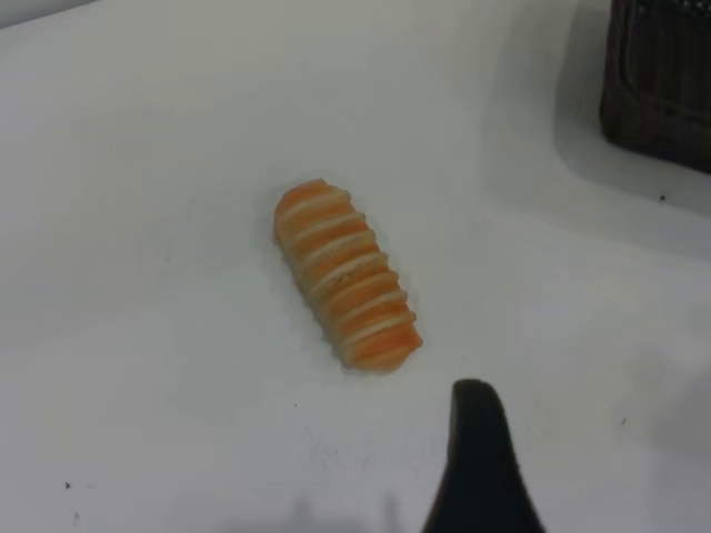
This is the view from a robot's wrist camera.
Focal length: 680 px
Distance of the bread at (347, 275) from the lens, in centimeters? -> Roughly 45.9 cm
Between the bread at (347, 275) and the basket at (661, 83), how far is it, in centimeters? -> Roughly 30.9 cm
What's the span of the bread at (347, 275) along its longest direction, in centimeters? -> Roughly 14.8 cm
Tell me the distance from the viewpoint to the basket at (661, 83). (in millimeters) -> Roughly 552 mm
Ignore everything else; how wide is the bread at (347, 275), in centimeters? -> Roughly 6.5 cm
